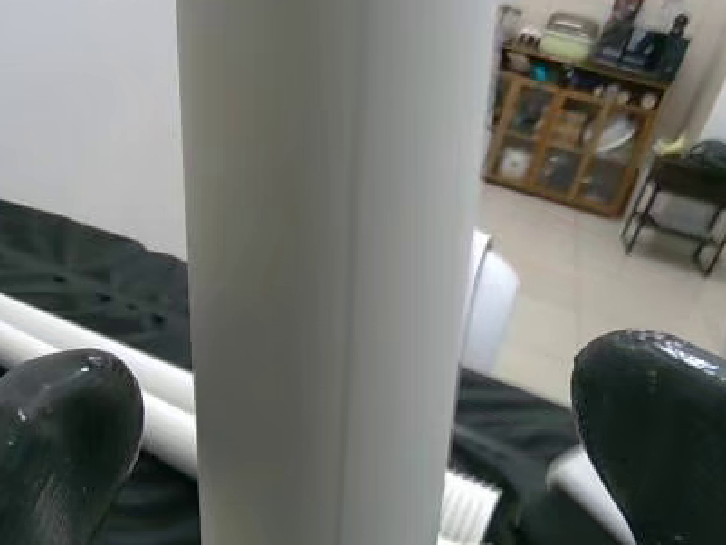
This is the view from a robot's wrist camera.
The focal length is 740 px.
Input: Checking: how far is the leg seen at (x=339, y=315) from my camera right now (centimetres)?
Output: 8.6
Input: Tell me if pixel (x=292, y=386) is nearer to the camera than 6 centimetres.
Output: no
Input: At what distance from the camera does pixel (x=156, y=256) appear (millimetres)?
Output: 651
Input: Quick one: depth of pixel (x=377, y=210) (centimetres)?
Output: 8.3
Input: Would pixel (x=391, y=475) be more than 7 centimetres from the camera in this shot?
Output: yes
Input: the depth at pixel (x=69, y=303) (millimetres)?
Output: 549
